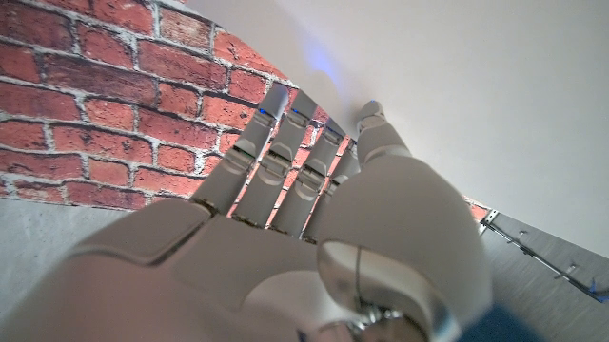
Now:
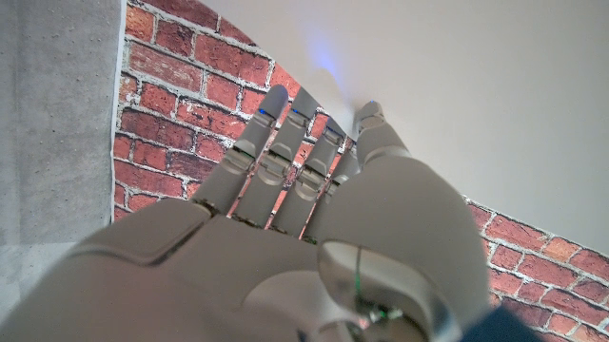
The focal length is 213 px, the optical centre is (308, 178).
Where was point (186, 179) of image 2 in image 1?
[79, 94]
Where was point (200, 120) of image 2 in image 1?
[73, 0]
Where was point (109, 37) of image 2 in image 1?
out of view
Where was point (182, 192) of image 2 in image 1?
[79, 113]
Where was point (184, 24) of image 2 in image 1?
out of view
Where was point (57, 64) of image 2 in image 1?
out of view
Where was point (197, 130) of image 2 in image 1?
[73, 18]
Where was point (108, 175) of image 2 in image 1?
out of view
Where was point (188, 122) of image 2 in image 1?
[54, 3]
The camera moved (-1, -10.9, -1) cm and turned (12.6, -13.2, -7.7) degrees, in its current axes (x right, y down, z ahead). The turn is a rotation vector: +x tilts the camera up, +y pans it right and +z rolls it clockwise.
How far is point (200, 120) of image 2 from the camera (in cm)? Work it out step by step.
Match in image 1: (73, 0)
Lens distortion: small, but non-square pixels can throw off triangulation
Depth ~ 54.2 cm
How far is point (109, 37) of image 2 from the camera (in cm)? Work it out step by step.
Match in image 1: out of view, so can't triangulate
Depth ~ 47.6 cm
